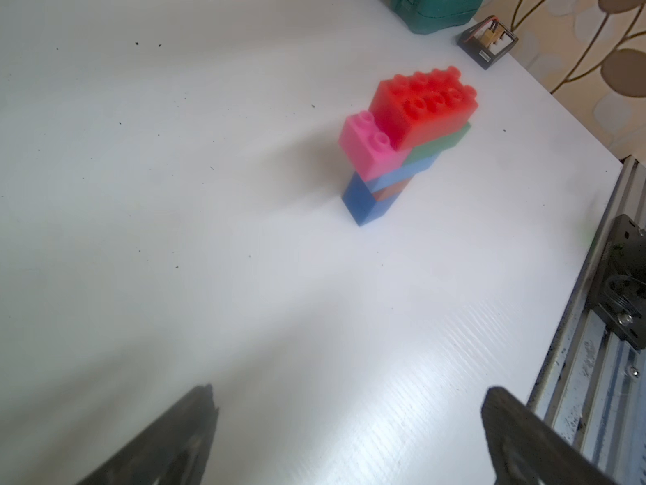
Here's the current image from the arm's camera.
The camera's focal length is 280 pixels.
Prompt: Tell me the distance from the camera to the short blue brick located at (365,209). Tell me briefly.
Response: Around 8.9 in.

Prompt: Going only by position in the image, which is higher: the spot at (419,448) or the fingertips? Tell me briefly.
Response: The fingertips are higher in the image.

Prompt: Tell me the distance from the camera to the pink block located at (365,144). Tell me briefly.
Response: Around 6.5 in.

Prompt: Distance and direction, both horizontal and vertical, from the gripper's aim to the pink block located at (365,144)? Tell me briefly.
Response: It needs 0.4 in to the right and 2.5 in up.

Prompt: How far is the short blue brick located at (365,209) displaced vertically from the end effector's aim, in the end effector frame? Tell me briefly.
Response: Just 0.4 in up.

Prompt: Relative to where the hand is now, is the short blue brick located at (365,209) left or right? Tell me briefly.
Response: Going by the photo, right.

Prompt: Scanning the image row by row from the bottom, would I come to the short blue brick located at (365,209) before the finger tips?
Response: No.

